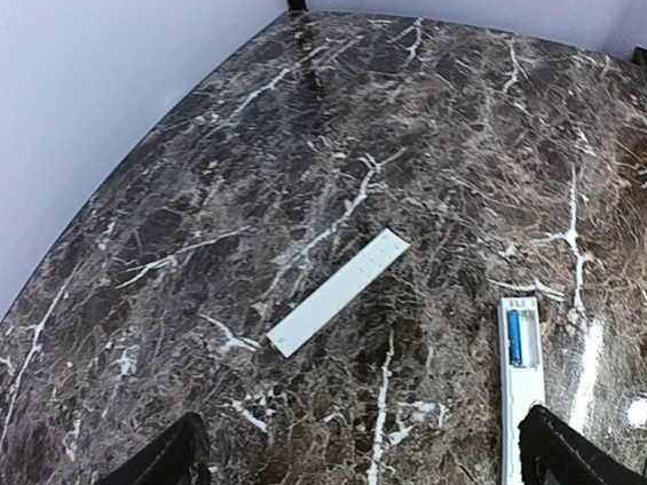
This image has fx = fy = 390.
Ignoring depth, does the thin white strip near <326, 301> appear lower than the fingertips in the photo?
No.

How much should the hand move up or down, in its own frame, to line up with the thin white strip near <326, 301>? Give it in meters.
Down: 0.108 m.

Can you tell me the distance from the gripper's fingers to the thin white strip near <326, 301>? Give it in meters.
About 0.247 m.

